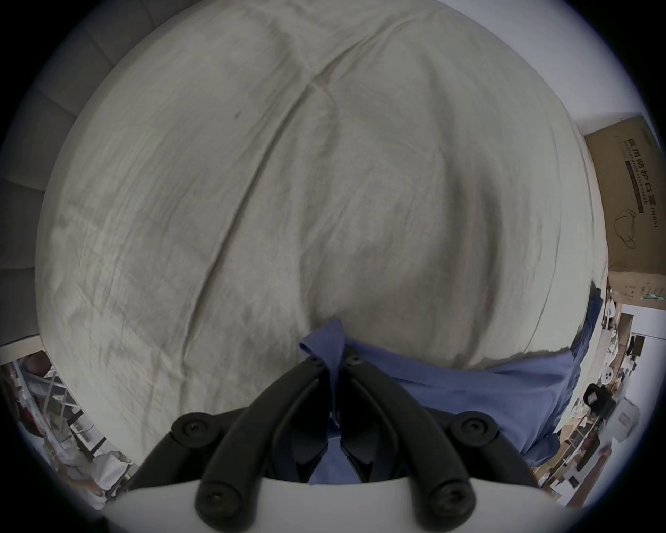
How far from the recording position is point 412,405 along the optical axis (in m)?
0.056

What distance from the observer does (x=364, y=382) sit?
71 millimetres

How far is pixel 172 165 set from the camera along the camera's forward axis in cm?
12.2

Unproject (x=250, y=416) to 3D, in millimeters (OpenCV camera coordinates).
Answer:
(-28, 51, 51)

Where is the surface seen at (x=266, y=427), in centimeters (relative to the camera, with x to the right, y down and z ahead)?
(-2.1, 5.1, 4.7)

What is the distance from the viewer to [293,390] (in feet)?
0.224

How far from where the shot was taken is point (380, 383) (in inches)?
2.75

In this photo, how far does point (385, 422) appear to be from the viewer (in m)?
0.052

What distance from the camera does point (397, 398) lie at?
0.199 feet

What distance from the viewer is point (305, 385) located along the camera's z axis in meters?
0.073

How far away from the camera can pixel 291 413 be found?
0.191ft
